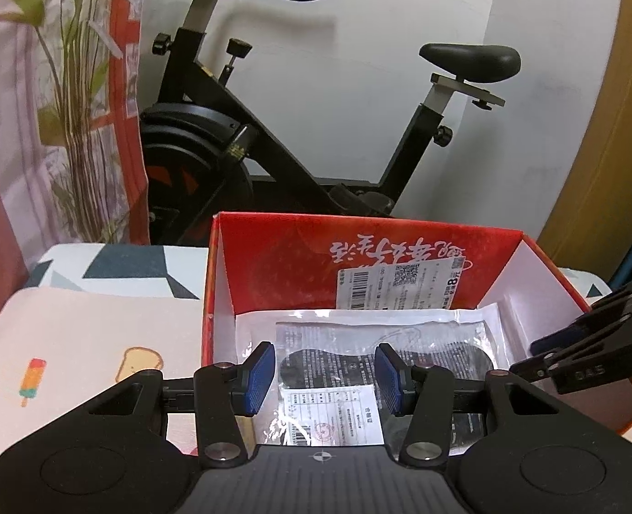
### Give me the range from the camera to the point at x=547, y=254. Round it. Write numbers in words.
sixty-two centimetres

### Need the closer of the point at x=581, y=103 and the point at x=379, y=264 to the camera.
the point at x=379, y=264

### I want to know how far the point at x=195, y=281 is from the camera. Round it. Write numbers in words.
thirty-six centimetres

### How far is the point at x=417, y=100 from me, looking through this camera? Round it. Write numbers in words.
ninety-six centimetres

